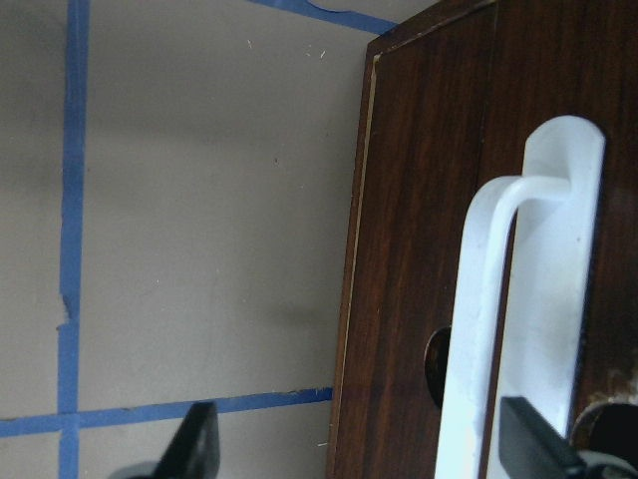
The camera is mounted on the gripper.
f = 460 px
Q1. Is point 378,387 further back in the scene than point 273,463?
A1. nope

Q2. Point 283,448 — depth? In cm, please.
A2. ~30.6 cm

Q3. Point 427,35: how much farther than point 512,254? In cm, please.
A3. ~7.5 cm

